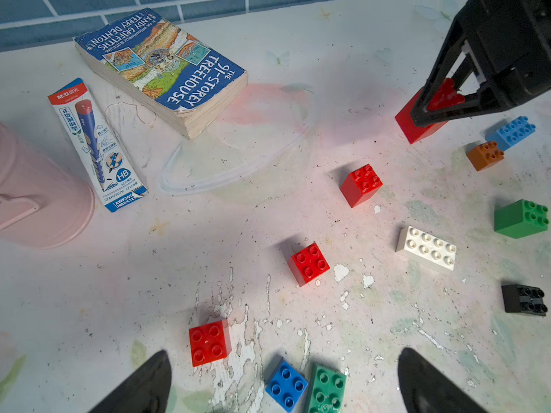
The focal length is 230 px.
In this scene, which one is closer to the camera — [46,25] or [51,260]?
[51,260]

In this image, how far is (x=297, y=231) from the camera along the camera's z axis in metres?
0.295

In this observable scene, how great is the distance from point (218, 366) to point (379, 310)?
190mm

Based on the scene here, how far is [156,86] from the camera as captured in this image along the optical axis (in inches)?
12.75

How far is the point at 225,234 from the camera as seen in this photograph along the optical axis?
0.952 ft

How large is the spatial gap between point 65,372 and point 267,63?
456 mm

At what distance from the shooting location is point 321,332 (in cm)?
25.3

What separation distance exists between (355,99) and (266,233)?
255mm

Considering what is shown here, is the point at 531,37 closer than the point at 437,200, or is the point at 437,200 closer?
the point at 531,37

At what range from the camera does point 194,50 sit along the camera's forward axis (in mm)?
362

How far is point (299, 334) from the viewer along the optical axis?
25.2cm

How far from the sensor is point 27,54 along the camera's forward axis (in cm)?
37.5

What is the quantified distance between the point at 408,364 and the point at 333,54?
45.1 centimetres

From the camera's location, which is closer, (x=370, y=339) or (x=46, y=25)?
(x=370, y=339)

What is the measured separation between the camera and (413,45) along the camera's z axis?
1.422 feet

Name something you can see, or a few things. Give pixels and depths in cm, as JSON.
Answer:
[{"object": "blue square", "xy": [285, 384], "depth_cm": 22.0}, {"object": "green plate", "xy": [326, 389], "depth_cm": 21.9}]

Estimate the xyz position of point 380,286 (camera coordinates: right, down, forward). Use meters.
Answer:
(0.129, 0.092, 0.274)

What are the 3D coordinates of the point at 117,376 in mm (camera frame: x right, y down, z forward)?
(-160, 162, 232)
